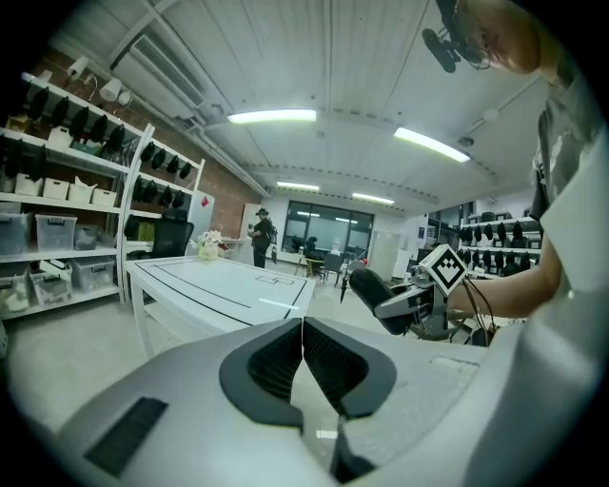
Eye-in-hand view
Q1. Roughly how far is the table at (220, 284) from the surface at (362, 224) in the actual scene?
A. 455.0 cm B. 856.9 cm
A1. A

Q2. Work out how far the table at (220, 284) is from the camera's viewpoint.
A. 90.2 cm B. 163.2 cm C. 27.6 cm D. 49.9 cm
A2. D

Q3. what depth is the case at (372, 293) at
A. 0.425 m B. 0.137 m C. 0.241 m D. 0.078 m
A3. C

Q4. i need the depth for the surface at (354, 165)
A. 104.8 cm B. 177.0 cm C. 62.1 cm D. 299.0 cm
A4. D

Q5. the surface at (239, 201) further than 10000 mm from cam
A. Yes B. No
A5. B

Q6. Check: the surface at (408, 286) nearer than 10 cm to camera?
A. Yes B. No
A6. B

